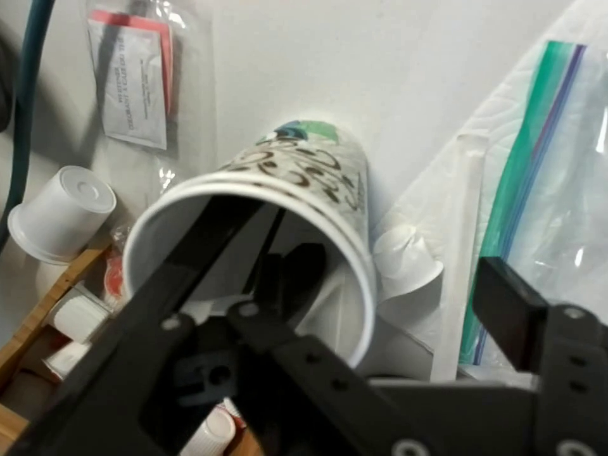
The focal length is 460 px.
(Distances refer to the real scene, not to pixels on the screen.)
**Question:** what is distance between the spot at pixel 78,337 and the spot at pixel 189,102
**Answer:** 159 mm.

**Question:** Of the spot at pixel 583,346 and the spot at pixel 78,337, is the latter farther from the camera? Reply YES or NO.
**Answer:** YES.

**Question:** depth from camera for the spot at pixel 463,67
**Answer:** 220 mm.

